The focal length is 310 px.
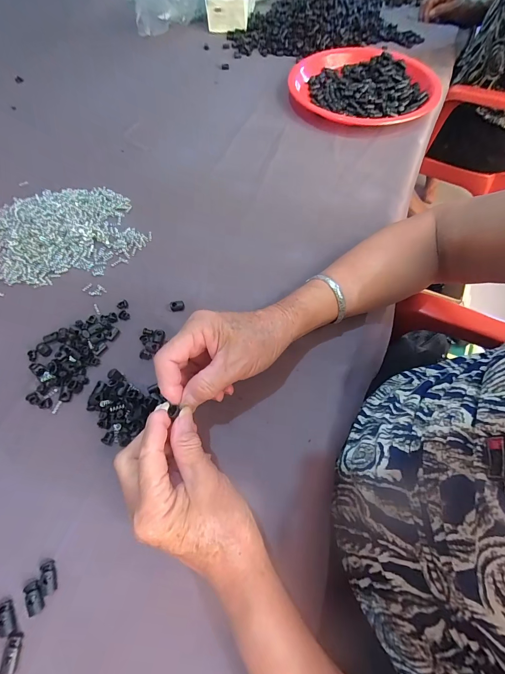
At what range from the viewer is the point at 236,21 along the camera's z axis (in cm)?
65.6

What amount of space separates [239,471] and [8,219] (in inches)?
17.43

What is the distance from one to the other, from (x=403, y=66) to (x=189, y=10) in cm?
53.1

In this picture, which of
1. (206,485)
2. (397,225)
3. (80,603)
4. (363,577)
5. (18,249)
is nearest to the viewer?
(206,485)

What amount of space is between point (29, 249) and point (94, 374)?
20.4 centimetres

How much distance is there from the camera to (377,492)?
27.0cm

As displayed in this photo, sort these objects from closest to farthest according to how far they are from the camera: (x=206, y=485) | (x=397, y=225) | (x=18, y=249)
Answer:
(x=206, y=485) → (x=397, y=225) → (x=18, y=249)

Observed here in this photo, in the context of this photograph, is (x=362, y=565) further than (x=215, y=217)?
No

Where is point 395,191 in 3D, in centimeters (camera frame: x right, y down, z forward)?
(20.8, -21.3, 43.3)

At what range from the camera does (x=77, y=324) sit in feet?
1.129

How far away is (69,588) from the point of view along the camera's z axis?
253mm

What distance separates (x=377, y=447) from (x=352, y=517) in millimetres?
67

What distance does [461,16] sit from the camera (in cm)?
68.6

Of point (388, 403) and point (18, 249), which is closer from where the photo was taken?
point (388, 403)

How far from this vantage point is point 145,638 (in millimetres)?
245

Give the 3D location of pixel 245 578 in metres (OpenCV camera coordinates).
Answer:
(-0.004, 0.153, 0.206)

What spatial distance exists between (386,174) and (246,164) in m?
0.213

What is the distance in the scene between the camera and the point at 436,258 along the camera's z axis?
1.050ft

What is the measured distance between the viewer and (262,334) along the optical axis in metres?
0.260

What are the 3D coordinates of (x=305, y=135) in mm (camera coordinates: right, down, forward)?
(89, -338, 495)

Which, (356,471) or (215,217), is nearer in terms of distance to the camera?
(356,471)

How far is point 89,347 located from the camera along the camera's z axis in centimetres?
33.5

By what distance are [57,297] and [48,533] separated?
0.795 ft
